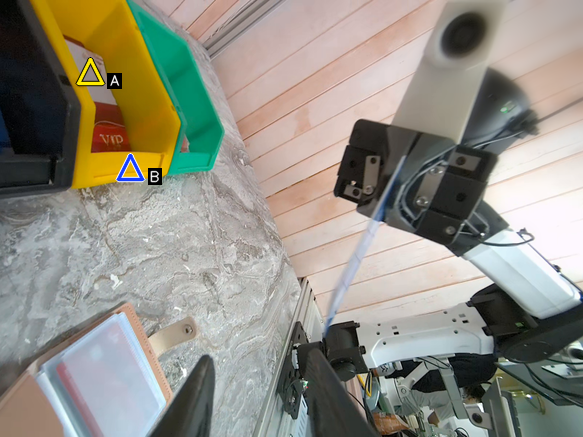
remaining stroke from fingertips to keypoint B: 19 centimetres.
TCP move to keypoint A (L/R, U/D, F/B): Left 18 centimetres, up 11 centimetres, forward 25 centimetres.
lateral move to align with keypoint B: Left 13 centimetres.
